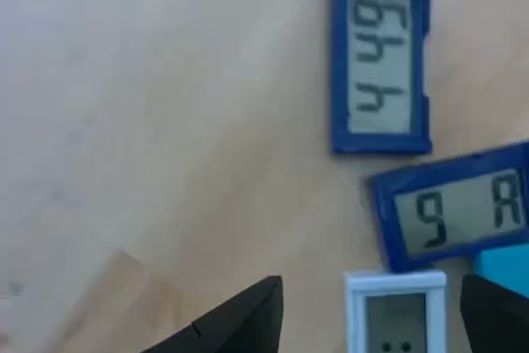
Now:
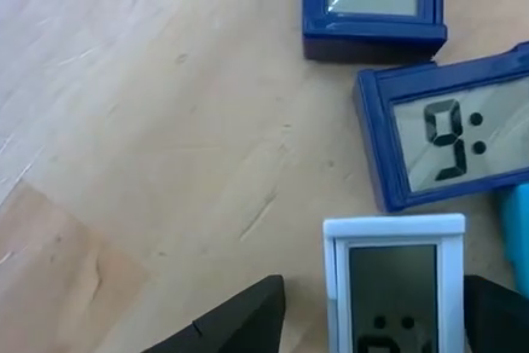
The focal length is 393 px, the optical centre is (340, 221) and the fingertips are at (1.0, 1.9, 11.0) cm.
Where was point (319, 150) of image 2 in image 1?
[341, 222]
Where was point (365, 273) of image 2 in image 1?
[376, 314]
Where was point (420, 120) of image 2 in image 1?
[414, 206]
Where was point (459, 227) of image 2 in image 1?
[442, 282]
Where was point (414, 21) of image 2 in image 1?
[409, 137]
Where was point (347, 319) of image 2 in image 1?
[363, 346]
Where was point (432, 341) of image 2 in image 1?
out of view
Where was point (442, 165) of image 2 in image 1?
[429, 236]
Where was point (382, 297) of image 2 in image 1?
[387, 330]
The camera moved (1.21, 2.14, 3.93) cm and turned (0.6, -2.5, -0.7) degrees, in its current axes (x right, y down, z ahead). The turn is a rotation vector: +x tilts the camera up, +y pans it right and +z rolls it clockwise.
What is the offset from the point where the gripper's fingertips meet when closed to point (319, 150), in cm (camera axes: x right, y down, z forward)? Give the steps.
In image 1: (341, 222)
Lens distortion: small
Without the rotation = (341, 222) rotated by (-0.6, 2.5, 0.7) degrees = (358, 226)
Disparity in y = 226 - 150 = 76 px
Pixels from centre = 226 - 221 = 5 px
Depth = (focal length * move down - pixels from centre * move ahead) / disparity = (393 * 2.14 - 5 * 3.93) / 76 = (841.02 - 19.65) / 76 = 821.37 / 76 = 10.8 cm
Right of the camera = (x - centre x) * depth / focal length = (319 - 340) * 10.8 / 393 = -0.6 cm
Down from the camera = (y - centre y) * depth / focal length = (150 - 221) * 10.8 / 393 = -2.0 cm
Offset = (right, down, depth) - fingertips = (-0.6, -2.0, 10.8) - (1.0, 1.9, 11.0) = (-1.6, -3.9, -0.2) cm
If I closed now, would that point be between the fingertips? no
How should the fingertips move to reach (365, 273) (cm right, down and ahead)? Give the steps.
In image 1: (376, 314)
Lens distortion: small
Without the rotation = (376, 314) rotated by (-0.6, 2.5, 0.7) degrees = (392, 319)
Disparity in y = 319 - 273 = 46 px
Pixels from centre = 319 - 221 = 98 px
Depth = (focal length * move down - pixels from centre * move ahead) / disparity = (393 * 2.14 - 98 * 3.93) / 46 = (841.02 - 385.14) / 46 = 455.88 / 46 = 9.9 cm
Right of the camera = (x - centre x) * depth / focal length = (365 - 340) * 9.9 / 393 = 0.6 cm
Down from the camera = (y - centre y) * depth / focal length = (273 - 221) * 9.9 / 393 = 1.3 cm
Offset = (right, down, depth) - fingertips = (0.6, 1.3, 9.9) - (1.0, 1.9, 11.0) = (-0.4, -0.6, -1.1) cm
If I closed now, would that point be between the fingertips? yes
